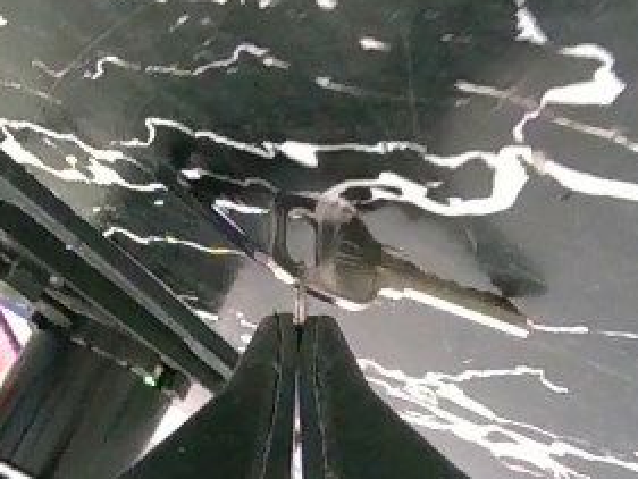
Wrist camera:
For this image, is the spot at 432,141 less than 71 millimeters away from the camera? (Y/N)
N
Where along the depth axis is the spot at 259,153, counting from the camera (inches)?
6.3
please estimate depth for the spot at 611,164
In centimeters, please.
11.7
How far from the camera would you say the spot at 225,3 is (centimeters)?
12.2
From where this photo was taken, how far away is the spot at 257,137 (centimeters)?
15.5
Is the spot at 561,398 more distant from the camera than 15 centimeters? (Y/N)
Y
